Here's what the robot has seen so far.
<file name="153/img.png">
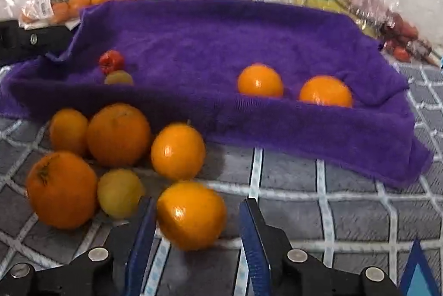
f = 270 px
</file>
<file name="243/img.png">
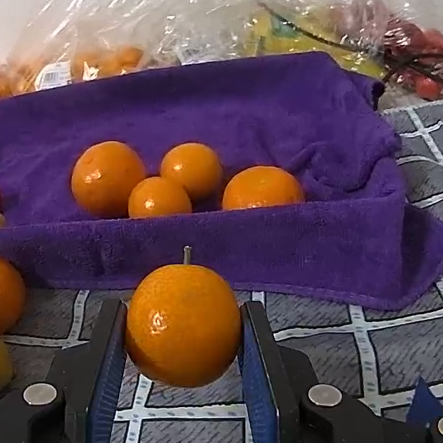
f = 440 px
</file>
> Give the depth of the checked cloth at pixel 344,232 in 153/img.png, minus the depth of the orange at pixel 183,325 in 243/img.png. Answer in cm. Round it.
2 centimeters
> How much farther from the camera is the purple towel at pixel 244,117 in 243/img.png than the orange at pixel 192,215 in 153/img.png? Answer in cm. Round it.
21 centimeters
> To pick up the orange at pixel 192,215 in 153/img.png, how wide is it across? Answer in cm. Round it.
around 3 centimeters
